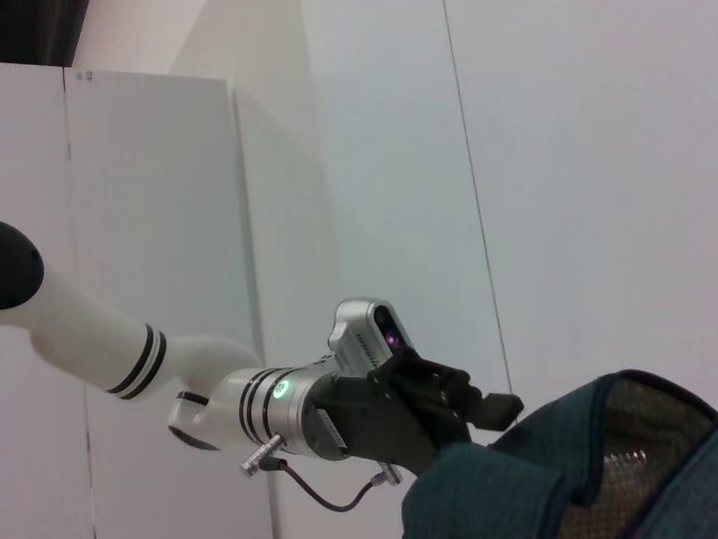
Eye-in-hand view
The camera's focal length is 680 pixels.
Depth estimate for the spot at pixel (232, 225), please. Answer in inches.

55.2 in

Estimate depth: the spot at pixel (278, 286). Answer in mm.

1287 mm

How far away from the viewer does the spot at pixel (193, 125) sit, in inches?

55.1 in

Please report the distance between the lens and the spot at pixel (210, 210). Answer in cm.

138.9 cm

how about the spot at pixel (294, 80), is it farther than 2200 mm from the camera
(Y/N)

N

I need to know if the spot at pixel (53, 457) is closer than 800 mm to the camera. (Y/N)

N

